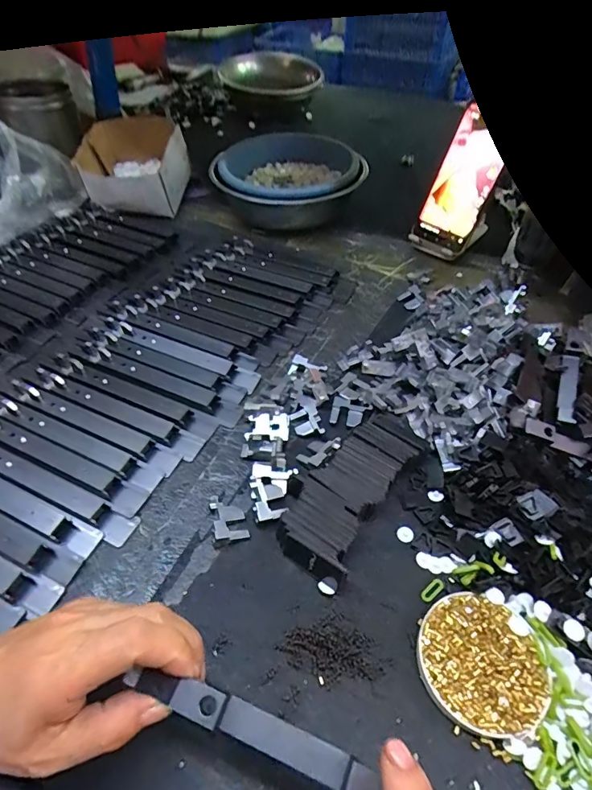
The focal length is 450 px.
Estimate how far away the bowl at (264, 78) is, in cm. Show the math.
Opposite edges: (217, 68), (323, 81)
Real size ≈ 22.1 cm
Size in the image = √((323 − 217)² + (81 − 68)²) = 107 px
Depth = focal length × real size / size in the image = 450 × 22.1 / 107 = 92.9 cm
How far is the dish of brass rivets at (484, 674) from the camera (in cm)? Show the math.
Opposite edges: (484, 597), (484, 738)
Real size ≈ 8.7 cm
Size in the image = 738 − 597 = 141 px
Depth = focal length × real size / size in the image = 450 × 8.7 / 141 = 27.8 cm
